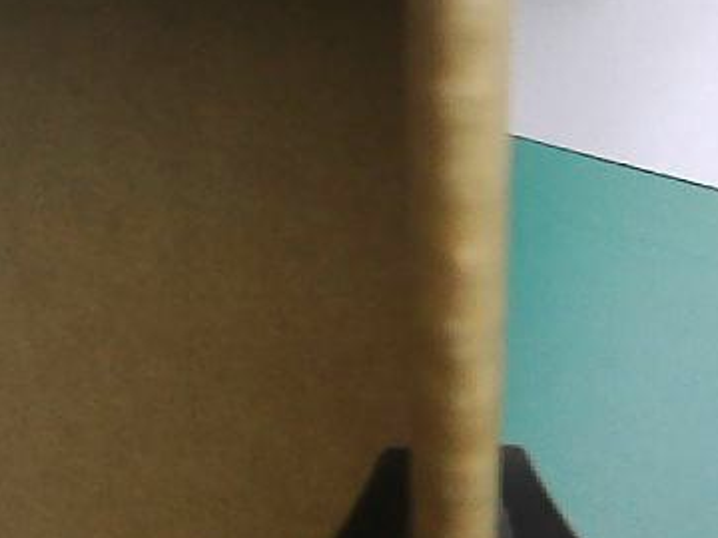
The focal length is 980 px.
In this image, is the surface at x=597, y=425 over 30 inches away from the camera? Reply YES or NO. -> NO
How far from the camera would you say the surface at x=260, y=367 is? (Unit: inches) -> Approximately 6.8 inches.
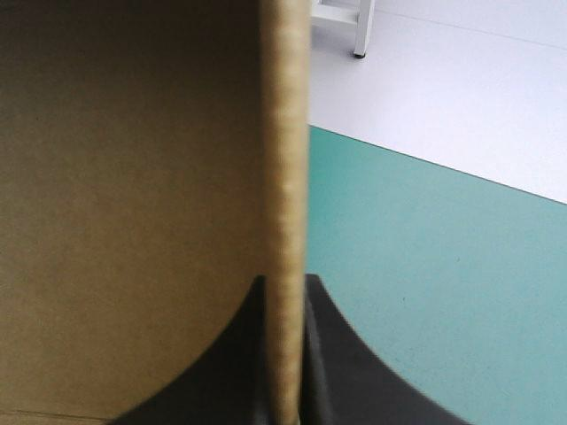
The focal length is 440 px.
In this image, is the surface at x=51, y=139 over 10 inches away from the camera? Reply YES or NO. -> NO
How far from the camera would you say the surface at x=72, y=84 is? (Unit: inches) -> Approximately 6.4 inches.
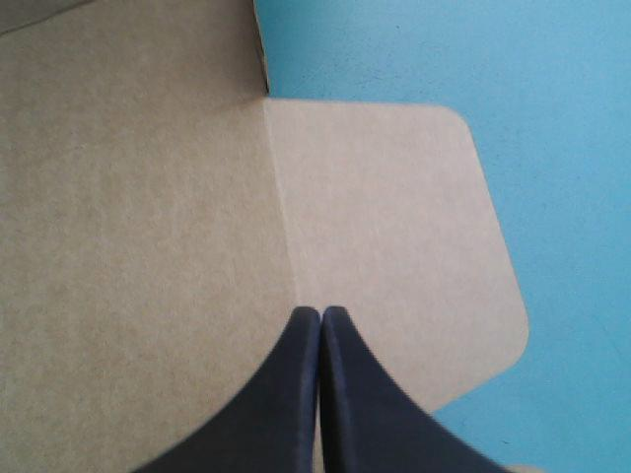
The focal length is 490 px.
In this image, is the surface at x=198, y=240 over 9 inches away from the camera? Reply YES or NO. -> YES
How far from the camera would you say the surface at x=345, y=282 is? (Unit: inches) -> Approximately 13.1 inches.
